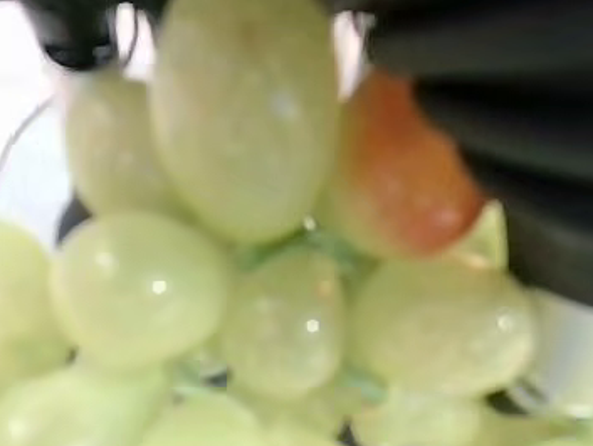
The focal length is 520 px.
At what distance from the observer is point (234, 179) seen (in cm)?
6.7

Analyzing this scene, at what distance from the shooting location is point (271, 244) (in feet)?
0.26

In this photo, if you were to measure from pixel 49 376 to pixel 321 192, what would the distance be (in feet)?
0.15

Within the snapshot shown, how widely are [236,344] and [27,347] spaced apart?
29 mm

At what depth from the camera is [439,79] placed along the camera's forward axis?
2.27 inches

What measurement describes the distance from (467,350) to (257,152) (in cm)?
3.6

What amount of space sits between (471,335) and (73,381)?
2.00 inches

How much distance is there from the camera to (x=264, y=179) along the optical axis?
0.214ft

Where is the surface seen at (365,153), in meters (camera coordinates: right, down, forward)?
(0.008, -0.008, 0.067)

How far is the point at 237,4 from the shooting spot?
0.213 ft

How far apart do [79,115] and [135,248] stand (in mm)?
33

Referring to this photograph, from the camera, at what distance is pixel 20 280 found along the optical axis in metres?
0.07

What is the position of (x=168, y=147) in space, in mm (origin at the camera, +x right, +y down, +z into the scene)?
(-17, -10, 68)

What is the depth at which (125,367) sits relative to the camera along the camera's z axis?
6.3 centimetres

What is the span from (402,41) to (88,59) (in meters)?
0.06

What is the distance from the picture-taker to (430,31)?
53 millimetres

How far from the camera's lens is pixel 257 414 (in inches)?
3.03

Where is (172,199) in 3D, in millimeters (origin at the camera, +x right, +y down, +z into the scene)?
(-19, -3, 78)
